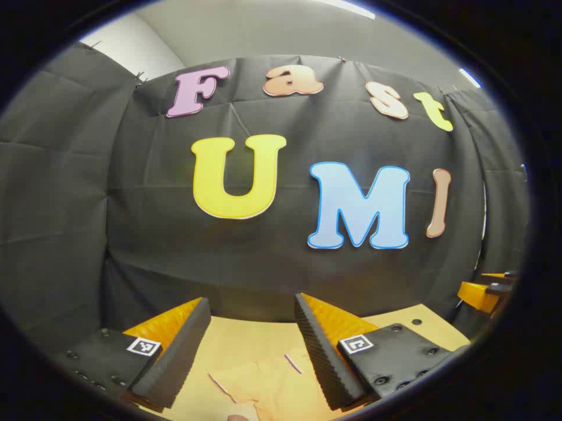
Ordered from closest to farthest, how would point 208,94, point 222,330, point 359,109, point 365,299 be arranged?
point 222,330 → point 365,299 → point 359,109 → point 208,94

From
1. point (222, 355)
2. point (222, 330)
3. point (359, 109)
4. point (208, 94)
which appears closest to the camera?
point (222, 355)

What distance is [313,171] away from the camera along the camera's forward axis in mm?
682

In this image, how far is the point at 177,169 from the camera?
69.7 cm

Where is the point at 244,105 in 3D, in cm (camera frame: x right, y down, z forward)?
(-15.2, -58.3, 76.8)

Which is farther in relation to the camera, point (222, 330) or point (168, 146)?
point (168, 146)

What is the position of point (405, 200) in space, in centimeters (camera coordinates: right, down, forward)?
(53.6, -5.1, 66.8)

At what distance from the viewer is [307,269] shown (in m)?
0.653

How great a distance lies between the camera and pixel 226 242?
0.649m

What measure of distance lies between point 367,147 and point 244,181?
55.3 centimetres

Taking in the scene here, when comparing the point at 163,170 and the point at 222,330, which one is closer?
the point at 222,330

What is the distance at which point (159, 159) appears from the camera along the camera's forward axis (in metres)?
0.710

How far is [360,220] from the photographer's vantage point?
0.661 metres

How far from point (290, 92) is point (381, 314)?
1329mm

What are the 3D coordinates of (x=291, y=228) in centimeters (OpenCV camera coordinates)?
(3.8, 7.2, 66.6)

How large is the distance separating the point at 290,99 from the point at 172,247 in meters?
0.929

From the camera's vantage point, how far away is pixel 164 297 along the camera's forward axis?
62.1 centimetres

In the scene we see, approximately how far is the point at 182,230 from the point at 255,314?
0.485 m

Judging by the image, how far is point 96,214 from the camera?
58.9 centimetres

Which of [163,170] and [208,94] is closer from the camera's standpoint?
[163,170]

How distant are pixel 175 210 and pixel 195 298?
0.422 metres

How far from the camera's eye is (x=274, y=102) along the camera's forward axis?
2.514ft

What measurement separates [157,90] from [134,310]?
1.579 metres
